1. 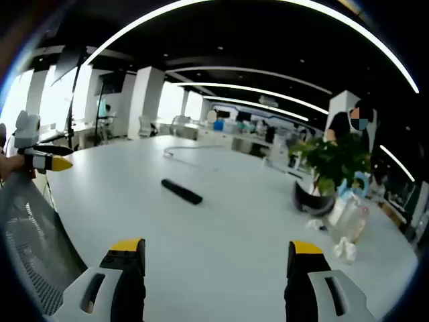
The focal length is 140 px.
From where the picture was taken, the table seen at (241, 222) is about 0.337 meters away.
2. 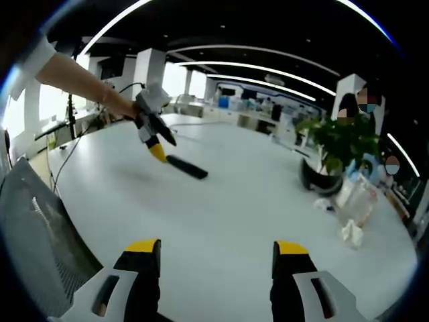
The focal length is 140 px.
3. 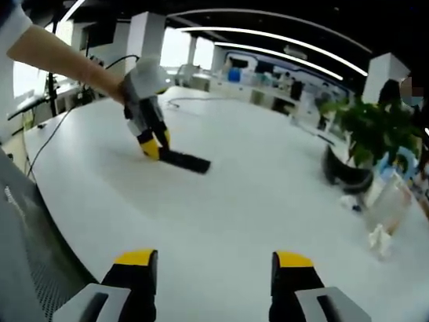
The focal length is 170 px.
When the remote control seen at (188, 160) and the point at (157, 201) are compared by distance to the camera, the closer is the point at (157, 201).
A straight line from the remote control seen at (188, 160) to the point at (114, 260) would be 0.243 meters long.
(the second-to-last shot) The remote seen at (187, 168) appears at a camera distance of 0.388 meters.
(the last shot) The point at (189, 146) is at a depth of 0.416 meters.
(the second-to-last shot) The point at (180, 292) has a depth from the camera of 0.132 meters.
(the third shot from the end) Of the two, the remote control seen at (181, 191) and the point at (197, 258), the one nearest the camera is the point at (197, 258).
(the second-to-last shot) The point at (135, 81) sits 2.740 meters from the camera.
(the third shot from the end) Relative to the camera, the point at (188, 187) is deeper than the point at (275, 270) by 0.251 meters.
